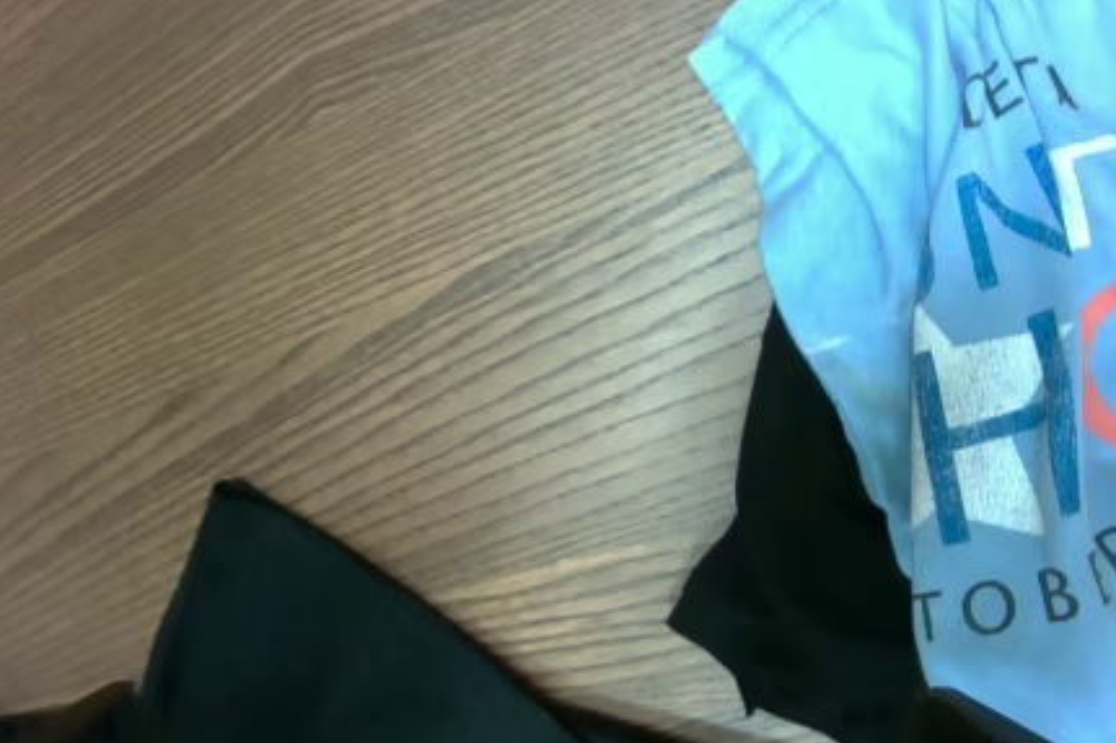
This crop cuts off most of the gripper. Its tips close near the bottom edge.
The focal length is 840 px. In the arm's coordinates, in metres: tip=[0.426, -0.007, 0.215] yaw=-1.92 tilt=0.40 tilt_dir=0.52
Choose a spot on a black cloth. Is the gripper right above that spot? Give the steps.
Black cloth: pixel (791, 607)
Where the gripper would land: (719, 418)
Gap right in the picture ≈ 0.028 m
Gap up in the picture ≈ -0.060 m
Picture right, in the arm's axes = (cos(yaw), sin(yaw)) = (cos(-1.92), sin(-1.92)) = (-0.342, -0.940)
Picture up, in the arm's axes = (-sin(yaw), cos(yaw)) = (0.940, -0.342)
Move = gap right × picture right + gap up × picture up = 0.028 × (-0.342, -0.940) + (-0.060) × (0.940, -0.342) = (-0.066, -0.006) m
Goal = tip + move = (0.426, -0.007) + (-0.066, -0.006) = (0.360, -0.013) m
Length of the move = √((-0.066)² + (-0.006)²) = 0.066 m
Lined up (within 0.02 m)? 0.066 ≥ 0.02, so no
